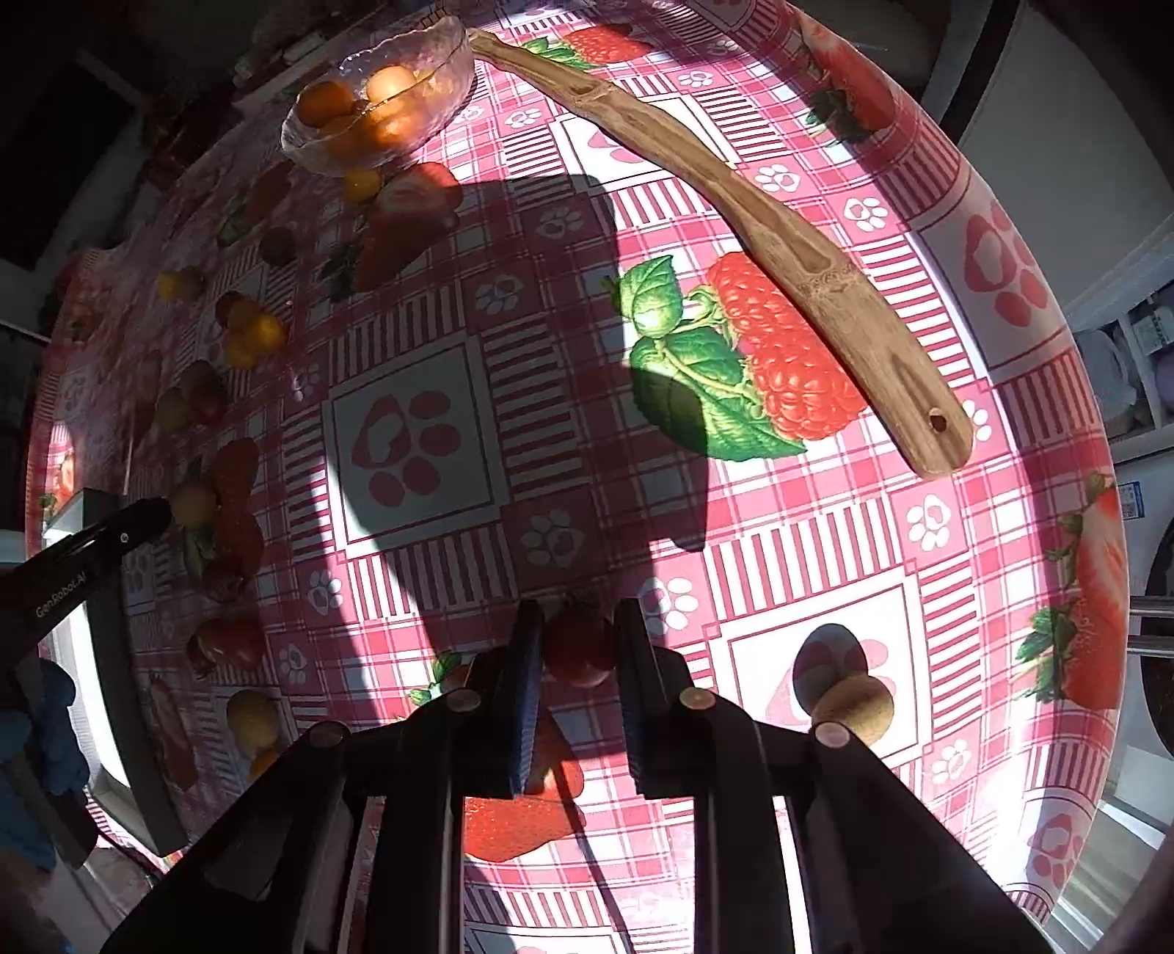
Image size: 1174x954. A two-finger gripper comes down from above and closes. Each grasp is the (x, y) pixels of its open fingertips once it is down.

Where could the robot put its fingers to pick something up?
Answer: [[253, 266], [320, 233]]

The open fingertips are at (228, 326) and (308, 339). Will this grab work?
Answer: Yes

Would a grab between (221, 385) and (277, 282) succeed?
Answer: No

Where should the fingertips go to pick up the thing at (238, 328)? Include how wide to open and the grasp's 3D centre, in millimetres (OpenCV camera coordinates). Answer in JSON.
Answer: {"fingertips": [[239, 387], [285, 305]], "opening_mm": 47, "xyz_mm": [-159, -78, 178]}

